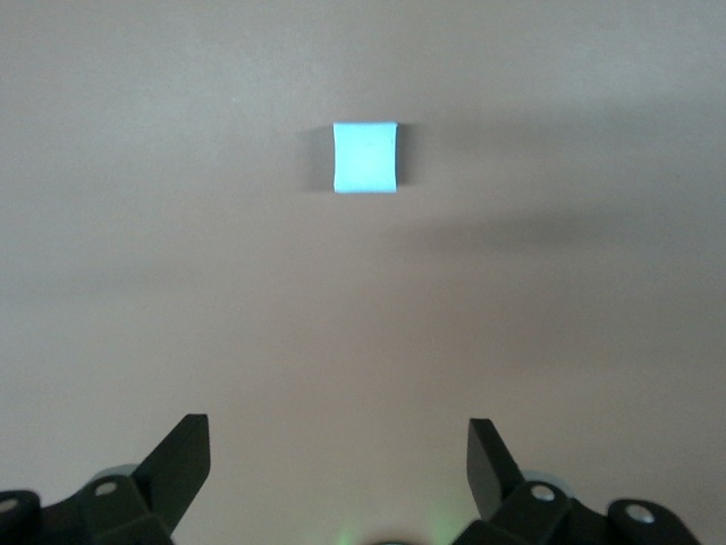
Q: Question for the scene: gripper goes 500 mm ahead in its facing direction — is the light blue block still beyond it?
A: nope
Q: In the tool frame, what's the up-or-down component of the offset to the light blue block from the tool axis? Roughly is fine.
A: up 163 mm
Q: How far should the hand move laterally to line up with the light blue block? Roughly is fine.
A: right 8 mm
